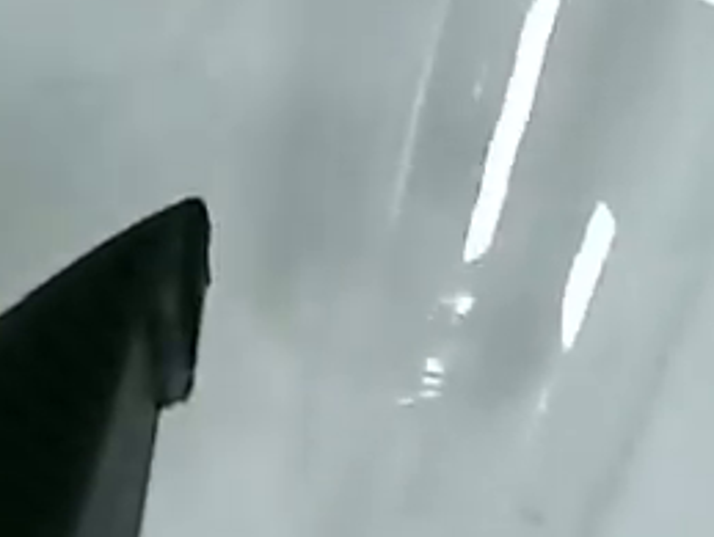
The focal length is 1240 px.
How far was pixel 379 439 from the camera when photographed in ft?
0.59

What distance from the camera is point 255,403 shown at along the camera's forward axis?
177 millimetres

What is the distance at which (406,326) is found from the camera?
17.0cm

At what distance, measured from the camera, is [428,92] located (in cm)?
15.1

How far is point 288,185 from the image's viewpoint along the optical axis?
6.22 inches

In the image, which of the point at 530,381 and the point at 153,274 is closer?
the point at 153,274

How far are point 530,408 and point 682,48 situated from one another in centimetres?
5.6

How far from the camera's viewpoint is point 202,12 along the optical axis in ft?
0.48

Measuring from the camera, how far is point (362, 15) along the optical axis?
14.6 centimetres

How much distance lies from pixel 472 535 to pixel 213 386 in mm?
46

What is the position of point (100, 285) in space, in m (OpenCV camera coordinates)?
(-0.025, 0.002, 0.119)

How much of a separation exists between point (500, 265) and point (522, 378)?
0.73 inches

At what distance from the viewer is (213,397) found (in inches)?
6.94

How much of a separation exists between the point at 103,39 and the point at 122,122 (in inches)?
0.44

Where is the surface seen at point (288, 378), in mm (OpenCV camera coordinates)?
(-10, 15, 174)

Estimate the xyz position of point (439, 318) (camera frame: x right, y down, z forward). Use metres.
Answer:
(0.011, 0.007, 0.169)

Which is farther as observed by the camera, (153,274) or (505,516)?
(505,516)

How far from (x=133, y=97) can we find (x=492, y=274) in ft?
0.17

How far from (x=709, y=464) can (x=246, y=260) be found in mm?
72

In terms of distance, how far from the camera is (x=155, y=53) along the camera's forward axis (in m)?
0.15

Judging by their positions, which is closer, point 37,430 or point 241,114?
point 37,430
